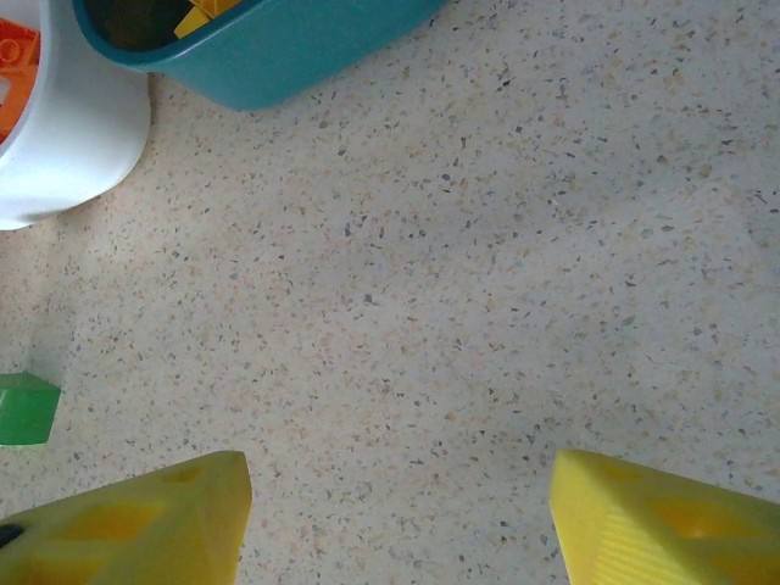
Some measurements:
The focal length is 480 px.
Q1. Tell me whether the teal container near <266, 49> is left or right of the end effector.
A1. Left!

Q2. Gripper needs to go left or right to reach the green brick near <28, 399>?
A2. Left, that's it.

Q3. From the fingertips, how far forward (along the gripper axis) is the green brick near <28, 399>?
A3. The green brick near <28, 399> is 13.4 cm ahead.

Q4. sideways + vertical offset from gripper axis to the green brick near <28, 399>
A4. Shift 19.7 cm left and 8.9 cm down.

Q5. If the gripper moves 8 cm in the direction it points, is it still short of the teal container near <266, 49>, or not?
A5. Yes.

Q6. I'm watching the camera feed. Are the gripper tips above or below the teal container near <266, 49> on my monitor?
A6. In the photo, the gripper tips are below the teal container near <266, 49>.

